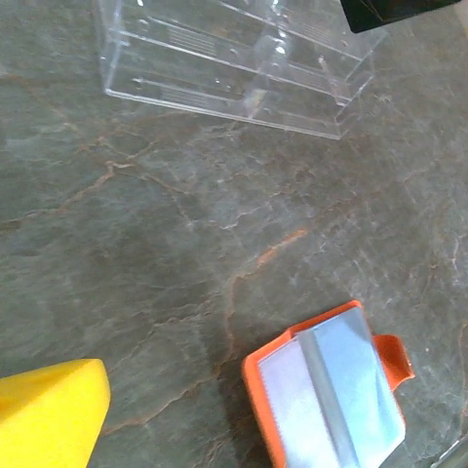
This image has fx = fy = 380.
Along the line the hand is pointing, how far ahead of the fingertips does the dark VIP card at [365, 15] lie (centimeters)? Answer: 14.0 cm
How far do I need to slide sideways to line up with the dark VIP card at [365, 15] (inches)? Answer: 1.3 in to the right
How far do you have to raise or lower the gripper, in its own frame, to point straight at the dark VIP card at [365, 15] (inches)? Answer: 3.4 in up
